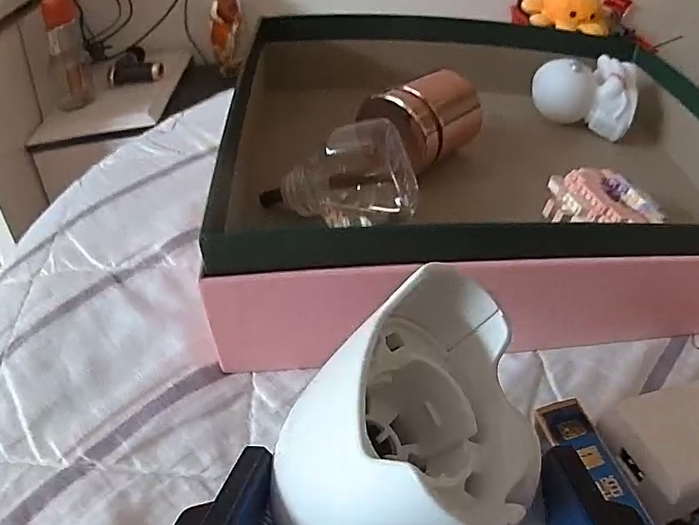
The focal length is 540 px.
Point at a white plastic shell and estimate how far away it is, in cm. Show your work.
Pixel: (407, 431)
Endpoints: (281, 428), (514, 405)
Size in the image = sqrt((514 - 281)**2 + (428 - 405)**2) = 234 px
Actual size ~ 4.7 cm
Depth = focal length * actual size / size in the image = 540 * 4.7 / 234 = 10.8 cm
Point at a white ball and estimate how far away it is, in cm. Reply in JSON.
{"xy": [558, 92], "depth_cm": 30.8}
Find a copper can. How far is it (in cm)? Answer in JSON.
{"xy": [426, 109], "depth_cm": 23.9}
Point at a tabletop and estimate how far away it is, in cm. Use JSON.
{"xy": [73, 354], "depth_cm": 17.6}
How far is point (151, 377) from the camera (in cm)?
17.4
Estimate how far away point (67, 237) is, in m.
0.223
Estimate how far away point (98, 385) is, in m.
0.169
